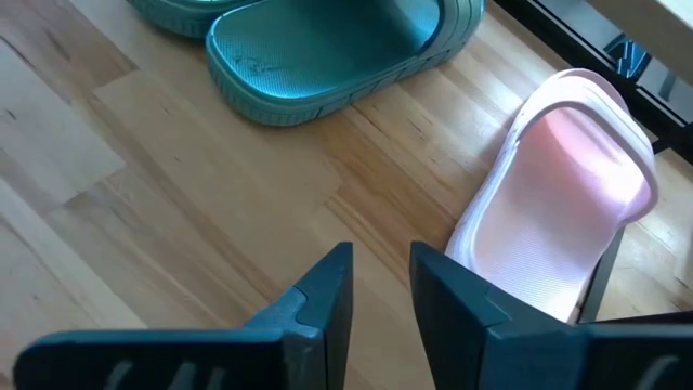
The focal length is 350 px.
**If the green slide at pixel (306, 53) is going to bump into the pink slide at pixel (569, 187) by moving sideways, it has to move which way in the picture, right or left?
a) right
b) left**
a) right

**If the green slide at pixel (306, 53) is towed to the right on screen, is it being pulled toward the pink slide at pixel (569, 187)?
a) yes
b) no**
a) yes

